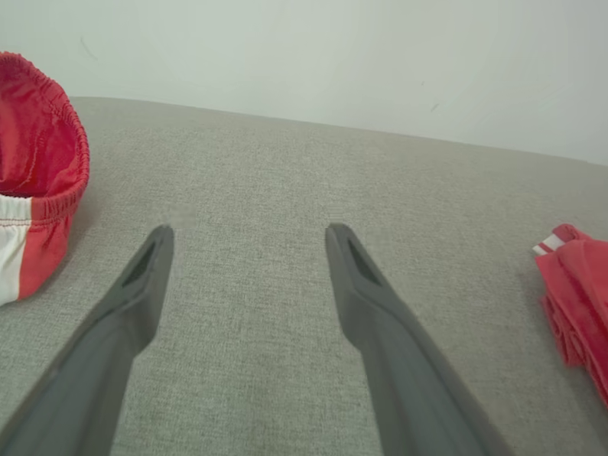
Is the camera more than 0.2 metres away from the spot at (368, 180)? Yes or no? Yes
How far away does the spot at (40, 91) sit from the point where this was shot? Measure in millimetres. Around 209 millimetres.
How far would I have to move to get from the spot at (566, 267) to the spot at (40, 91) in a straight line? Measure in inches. That's roughly 13.6 inches.
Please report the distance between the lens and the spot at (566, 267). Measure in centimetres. Roughly 25.1 centimetres.
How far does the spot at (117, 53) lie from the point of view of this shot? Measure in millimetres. I'd estimate 558 millimetres.
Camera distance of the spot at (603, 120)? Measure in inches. The depth is 26.8 inches.
